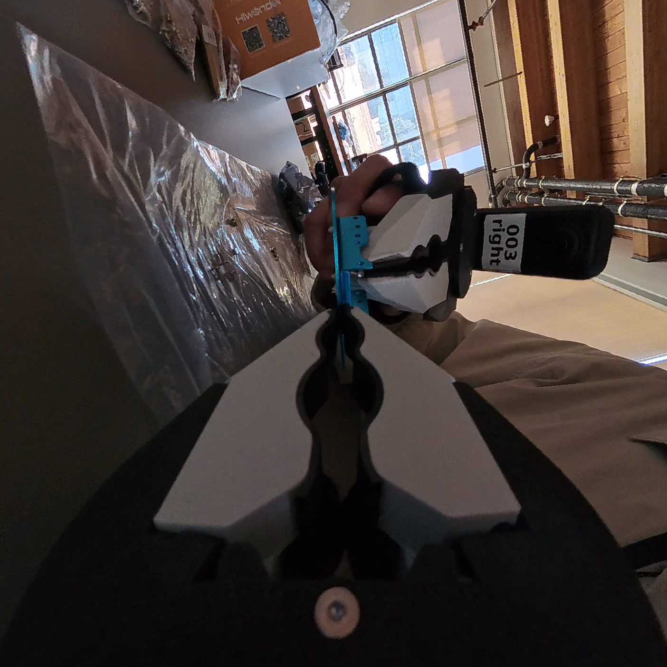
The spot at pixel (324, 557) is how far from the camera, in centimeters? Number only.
20.6
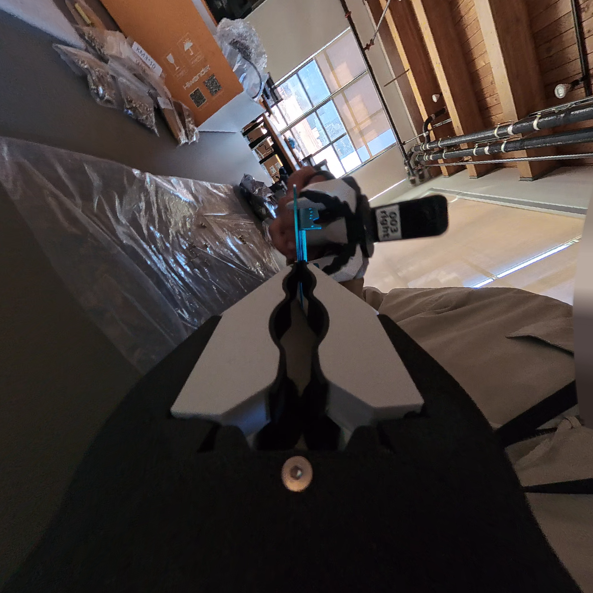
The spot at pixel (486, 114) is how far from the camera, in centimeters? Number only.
381.2
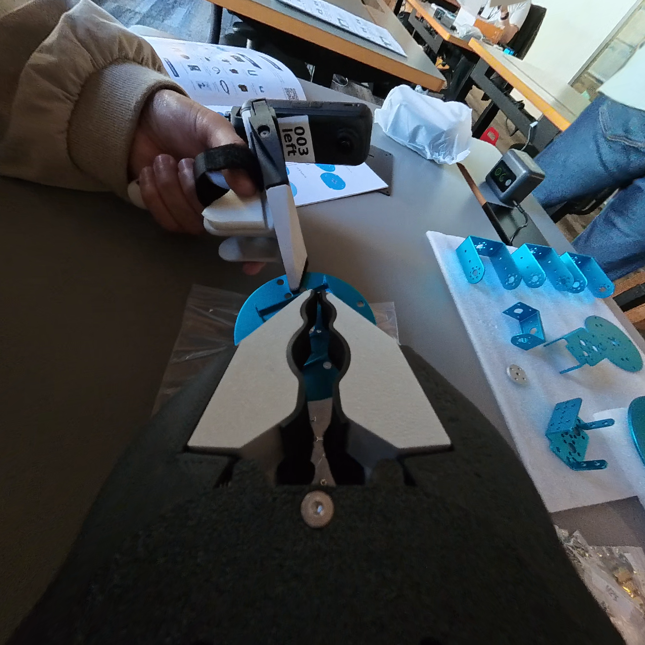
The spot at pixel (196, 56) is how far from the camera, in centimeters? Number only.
39.1
